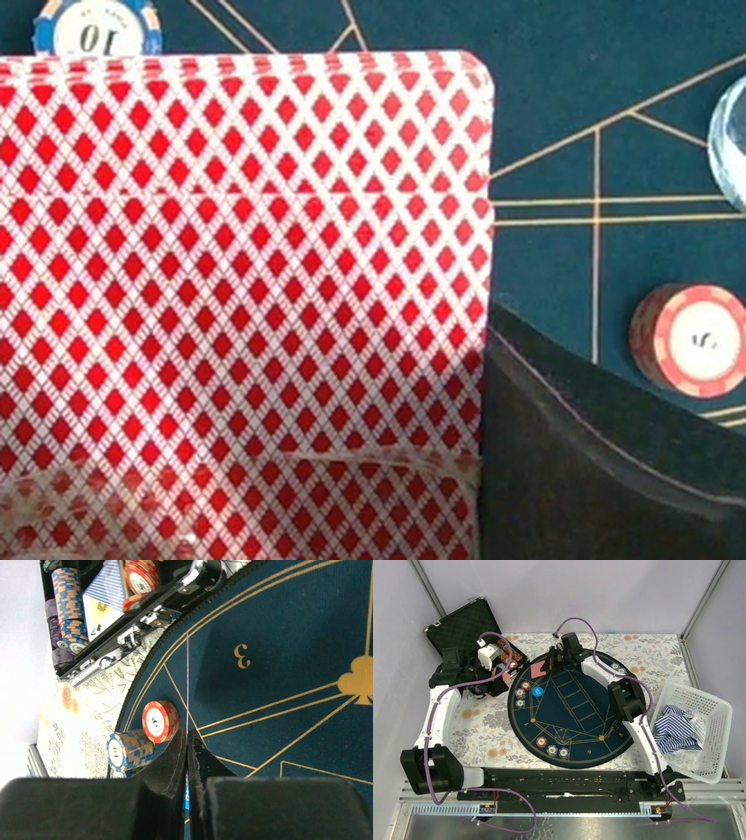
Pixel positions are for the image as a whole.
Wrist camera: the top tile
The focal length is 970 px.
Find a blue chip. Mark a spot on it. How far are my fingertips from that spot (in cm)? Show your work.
Where the fingertips would meet: at (221, 285), depth ~ 14.9 cm
Blue chip: at (97, 19), depth ~ 30.7 cm
Ahead = object depth - fingertip depth = 30.7 - 14.9 = 15.8 cm
Right of the fingertips ~ -4.2 cm
Down from the fingertips ~ -6.4 cm
Straight-line distance = sqrt(ahead**2 + right**2 + down**2) = sqrt(15.8**2 + (-4.2)**2 + (-6.4)**2) = 17.6 cm
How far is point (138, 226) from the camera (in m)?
0.11
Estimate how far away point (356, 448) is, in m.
0.11
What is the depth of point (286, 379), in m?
0.11
